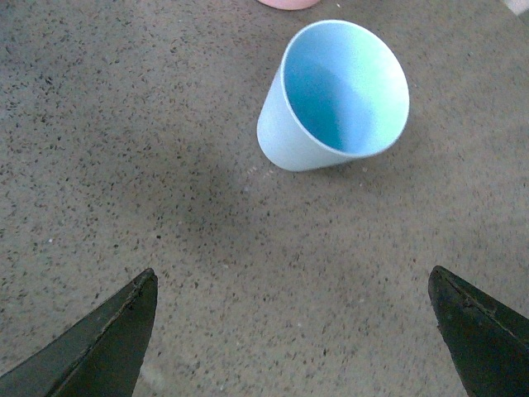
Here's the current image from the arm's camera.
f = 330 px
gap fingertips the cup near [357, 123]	14.1 cm.
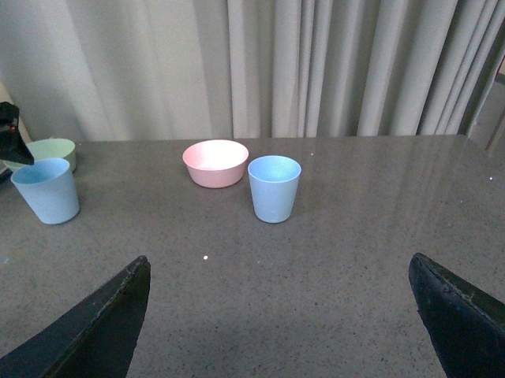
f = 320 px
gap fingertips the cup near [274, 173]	39.7 cm.
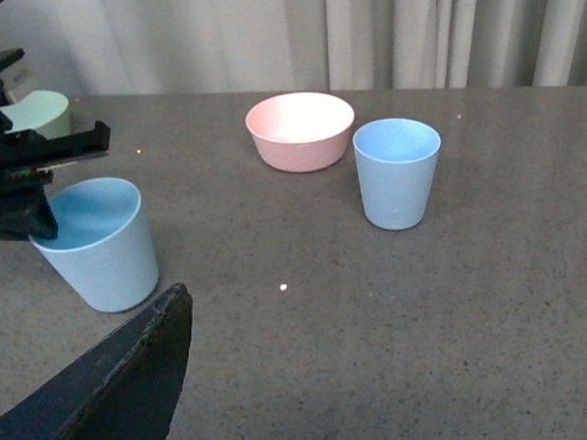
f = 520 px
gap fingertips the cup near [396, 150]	39.7 cm.
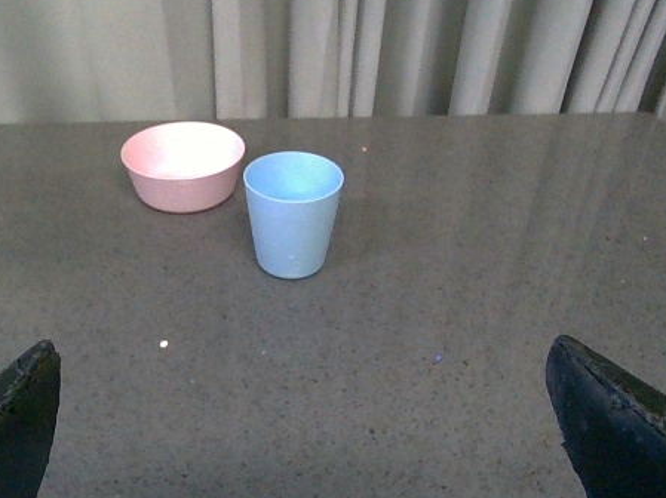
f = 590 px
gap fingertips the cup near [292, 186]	39.6 cm.
